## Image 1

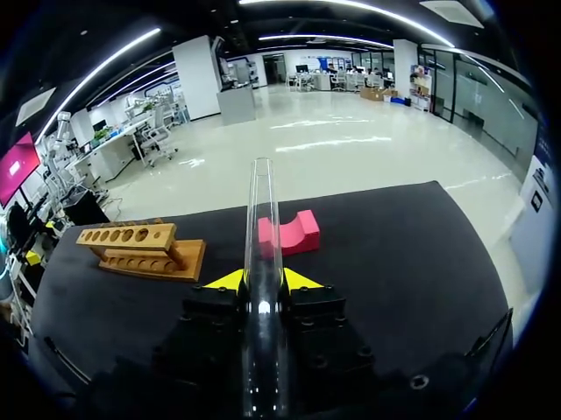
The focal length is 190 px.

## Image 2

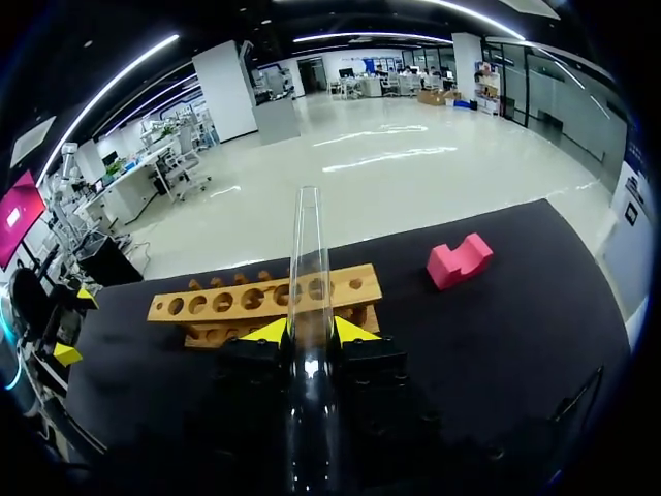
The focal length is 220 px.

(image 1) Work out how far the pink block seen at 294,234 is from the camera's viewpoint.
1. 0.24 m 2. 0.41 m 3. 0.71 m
1.
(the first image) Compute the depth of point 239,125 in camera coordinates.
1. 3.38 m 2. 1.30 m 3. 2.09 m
1.
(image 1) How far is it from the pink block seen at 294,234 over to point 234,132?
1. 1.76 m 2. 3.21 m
2.
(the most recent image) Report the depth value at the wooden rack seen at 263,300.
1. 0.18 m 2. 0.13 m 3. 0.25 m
1.
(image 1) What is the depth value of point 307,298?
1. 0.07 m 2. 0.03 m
1.
